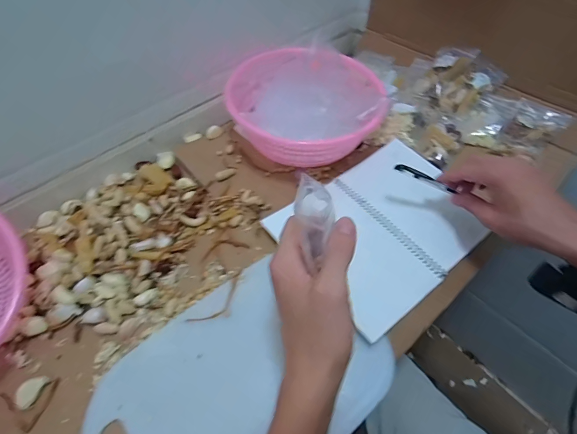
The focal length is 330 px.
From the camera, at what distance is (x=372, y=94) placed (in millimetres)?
520

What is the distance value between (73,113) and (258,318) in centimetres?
55.3

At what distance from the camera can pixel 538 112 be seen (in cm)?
56.2

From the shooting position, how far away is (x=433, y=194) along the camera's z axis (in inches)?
19.66

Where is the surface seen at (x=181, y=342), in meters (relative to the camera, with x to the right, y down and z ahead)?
(-0.123, 0.144, 0.380)

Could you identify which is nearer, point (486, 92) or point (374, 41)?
point (486, 92)

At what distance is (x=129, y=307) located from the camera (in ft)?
1.347

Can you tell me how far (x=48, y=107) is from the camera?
0.620m

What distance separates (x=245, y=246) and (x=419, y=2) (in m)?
0.538

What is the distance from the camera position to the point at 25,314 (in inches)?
15.99

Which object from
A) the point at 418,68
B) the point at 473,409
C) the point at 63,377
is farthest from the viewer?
the point at 473,409

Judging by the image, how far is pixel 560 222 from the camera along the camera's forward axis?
34.4 cm

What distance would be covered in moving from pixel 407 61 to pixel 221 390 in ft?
2.264

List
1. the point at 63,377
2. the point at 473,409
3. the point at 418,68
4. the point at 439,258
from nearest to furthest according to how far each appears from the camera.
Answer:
the point at 63,377 < the point at 439,258 < the point at 418,68 < the point at 473,409

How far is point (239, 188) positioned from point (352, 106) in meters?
0.217

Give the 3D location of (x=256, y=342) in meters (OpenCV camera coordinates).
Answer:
(-0.037, 0.145, 0.382)

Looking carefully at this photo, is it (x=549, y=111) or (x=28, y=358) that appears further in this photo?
(x=549, y=111)

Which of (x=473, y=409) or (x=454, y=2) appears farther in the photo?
(x=473, y=409)

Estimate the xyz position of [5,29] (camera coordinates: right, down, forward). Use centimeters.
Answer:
(-48.4, -32.1, 56.4)

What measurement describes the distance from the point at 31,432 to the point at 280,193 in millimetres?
399

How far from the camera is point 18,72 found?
59.0cm

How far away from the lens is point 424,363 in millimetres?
1092

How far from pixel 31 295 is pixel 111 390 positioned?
0.552ft
